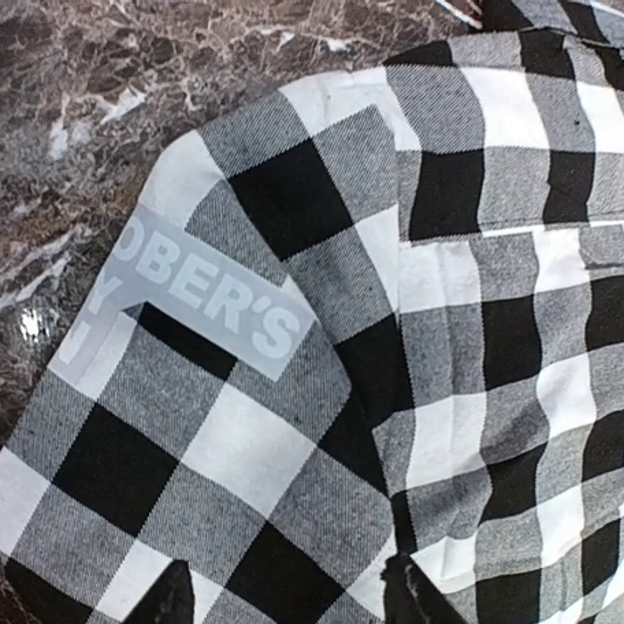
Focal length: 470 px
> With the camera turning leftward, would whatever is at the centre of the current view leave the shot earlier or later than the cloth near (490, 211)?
later
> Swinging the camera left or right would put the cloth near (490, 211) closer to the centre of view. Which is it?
right
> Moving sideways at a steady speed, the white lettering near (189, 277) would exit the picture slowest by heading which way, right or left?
right
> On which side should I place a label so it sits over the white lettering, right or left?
left
